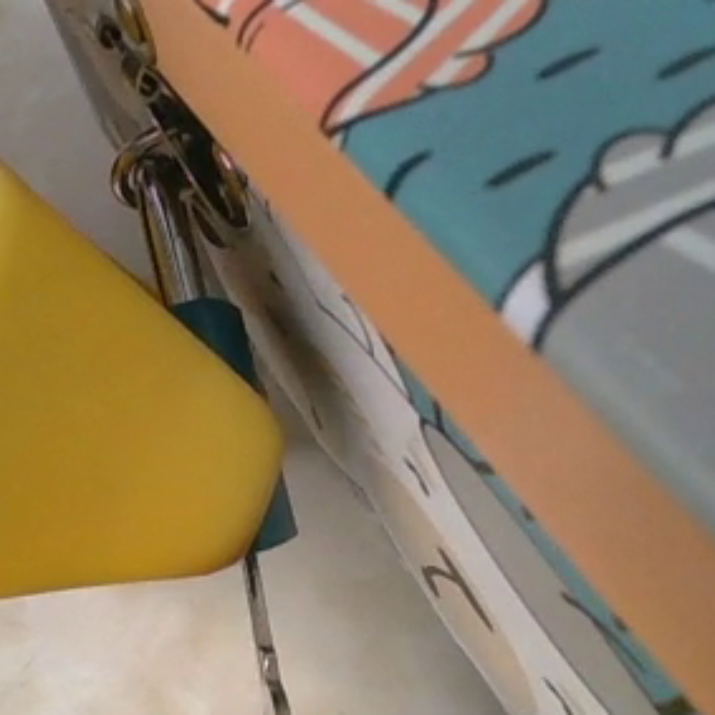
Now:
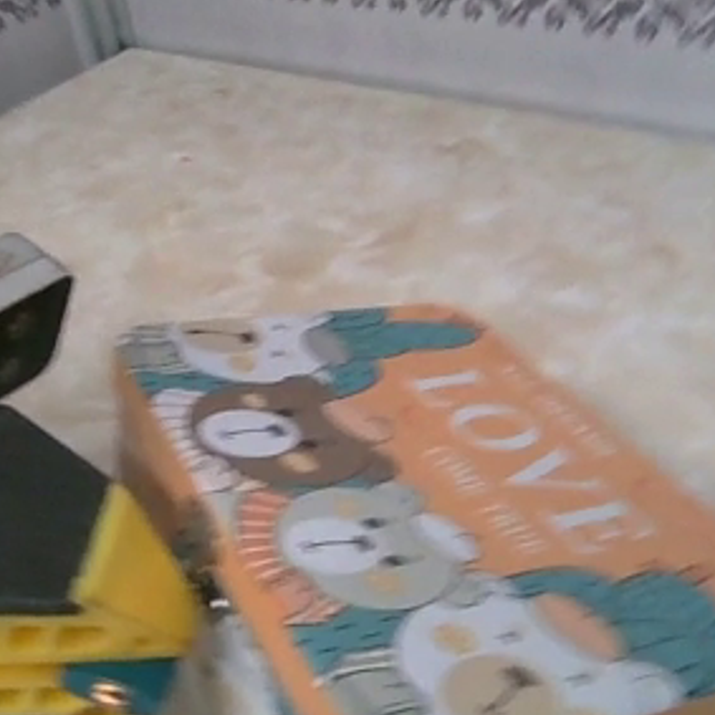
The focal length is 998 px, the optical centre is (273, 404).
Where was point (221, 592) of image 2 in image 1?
moved
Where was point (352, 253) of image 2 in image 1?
out of view
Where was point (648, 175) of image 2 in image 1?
out of view
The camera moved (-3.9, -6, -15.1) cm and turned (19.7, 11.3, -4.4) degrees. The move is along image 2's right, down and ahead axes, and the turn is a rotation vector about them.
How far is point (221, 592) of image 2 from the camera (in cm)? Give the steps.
In image 1: it moved, so can't triangulate
Estimated depth: about 23.3 cm
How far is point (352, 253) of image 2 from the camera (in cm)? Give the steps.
In image 1: out of view, so can't triangulate
Estimated depth: about 52.1 cm
